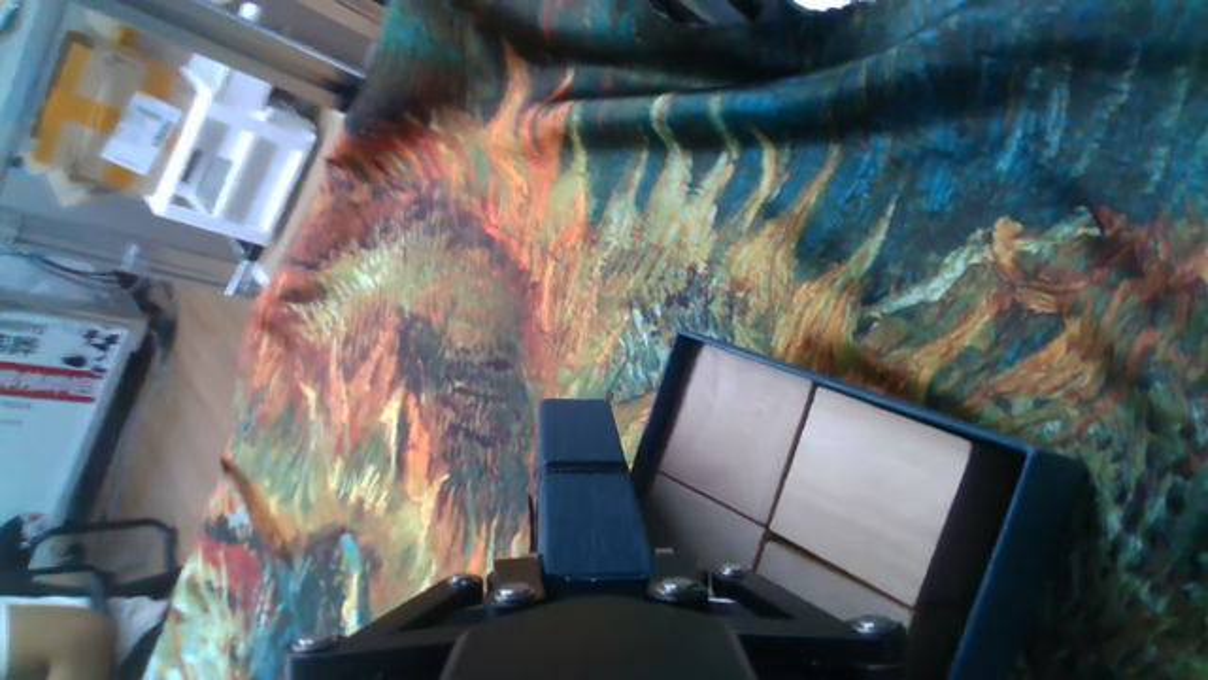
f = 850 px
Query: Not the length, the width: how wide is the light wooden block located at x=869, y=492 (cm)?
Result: about 5.8 cm
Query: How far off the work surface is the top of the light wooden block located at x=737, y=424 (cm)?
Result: about 6.2 cm
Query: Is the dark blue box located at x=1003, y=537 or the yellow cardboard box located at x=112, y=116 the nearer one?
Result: the dark blue box
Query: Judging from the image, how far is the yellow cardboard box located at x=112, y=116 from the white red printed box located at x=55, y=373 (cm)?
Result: about 161.2 cm
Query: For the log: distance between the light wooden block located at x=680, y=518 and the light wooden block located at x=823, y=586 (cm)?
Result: about 6.7 cm
